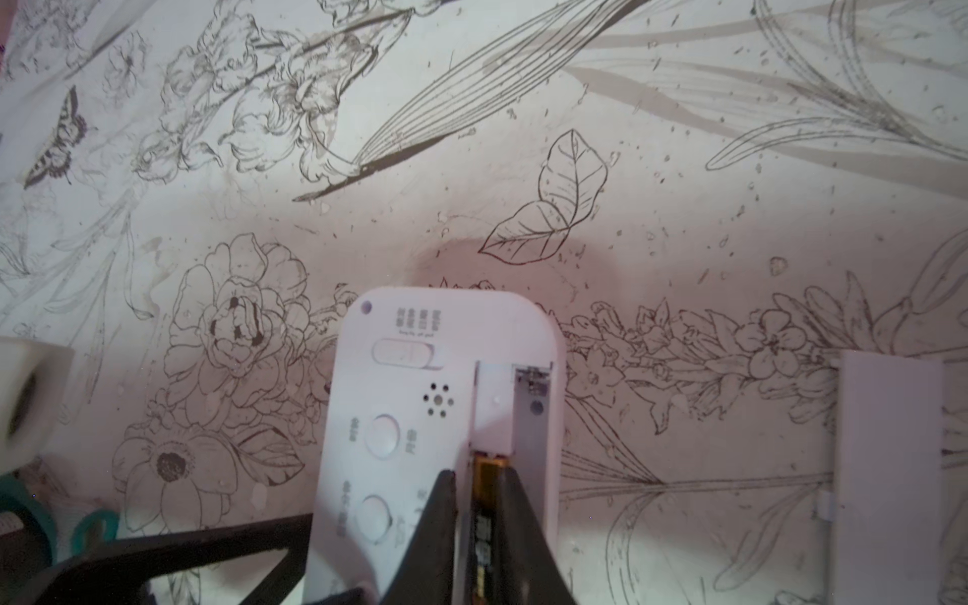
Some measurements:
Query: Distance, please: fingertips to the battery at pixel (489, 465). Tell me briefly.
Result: The distance from the fingertips to the battery at pixel (489, 465) is 0.7 centimetres.
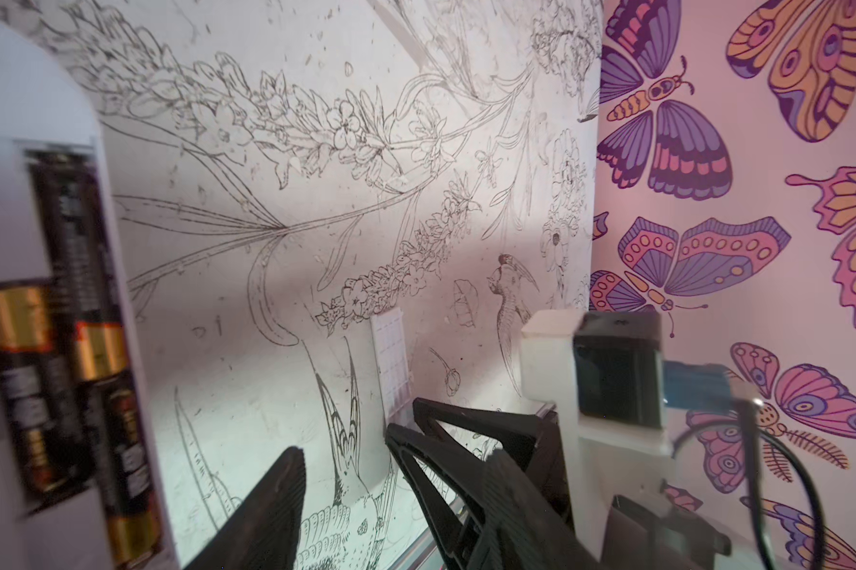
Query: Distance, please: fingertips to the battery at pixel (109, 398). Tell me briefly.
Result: The distance from the fingertips to the battery at pixel (109, 398) is 7.4 centimetres.
